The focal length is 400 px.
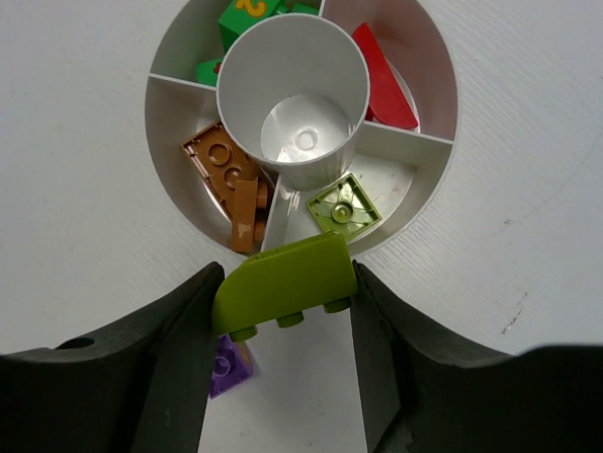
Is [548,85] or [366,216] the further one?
[548,85]

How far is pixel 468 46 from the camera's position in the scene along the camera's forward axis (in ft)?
0.88

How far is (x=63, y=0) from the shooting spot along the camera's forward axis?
290mm

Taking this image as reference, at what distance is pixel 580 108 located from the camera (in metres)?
0.26

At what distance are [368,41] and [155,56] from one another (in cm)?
10.9

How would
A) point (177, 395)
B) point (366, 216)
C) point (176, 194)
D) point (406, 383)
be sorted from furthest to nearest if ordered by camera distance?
point (366, 216)
point (176, 194)
point (177, 395)
point (406, 383)

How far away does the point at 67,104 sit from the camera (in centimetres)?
28.9

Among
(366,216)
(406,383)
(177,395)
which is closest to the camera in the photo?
(406,383)

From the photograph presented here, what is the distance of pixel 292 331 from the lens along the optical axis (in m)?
0.28

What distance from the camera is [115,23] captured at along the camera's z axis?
287mm

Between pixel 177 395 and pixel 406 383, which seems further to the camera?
pixel 177 395

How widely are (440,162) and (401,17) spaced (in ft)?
0.24

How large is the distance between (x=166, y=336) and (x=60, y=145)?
26.8cm

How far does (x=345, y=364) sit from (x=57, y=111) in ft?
0.91

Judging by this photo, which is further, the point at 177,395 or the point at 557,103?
the point at 557,103

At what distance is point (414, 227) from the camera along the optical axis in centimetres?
27.1

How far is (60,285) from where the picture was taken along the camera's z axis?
28.9 centimetres

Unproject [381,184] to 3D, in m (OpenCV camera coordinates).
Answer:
(0.050, -0.026, 0.245)

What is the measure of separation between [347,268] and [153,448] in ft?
0.23

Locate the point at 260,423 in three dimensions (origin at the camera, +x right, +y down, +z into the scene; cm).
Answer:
(-2.9, 13.8, 27.7)

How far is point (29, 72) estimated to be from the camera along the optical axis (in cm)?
29.2

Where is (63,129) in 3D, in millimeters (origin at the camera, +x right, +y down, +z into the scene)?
(-175, -71, 289)

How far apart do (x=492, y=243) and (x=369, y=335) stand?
8.02 inches
